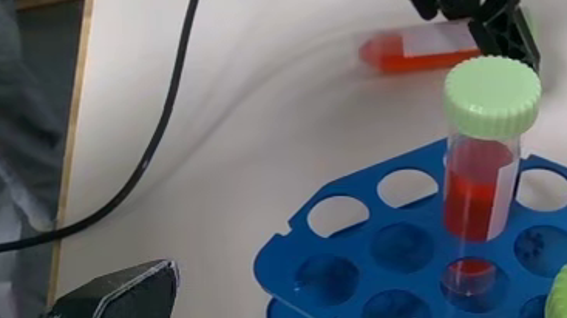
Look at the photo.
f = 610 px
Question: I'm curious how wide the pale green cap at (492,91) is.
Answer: It's about 3.3 cm across.

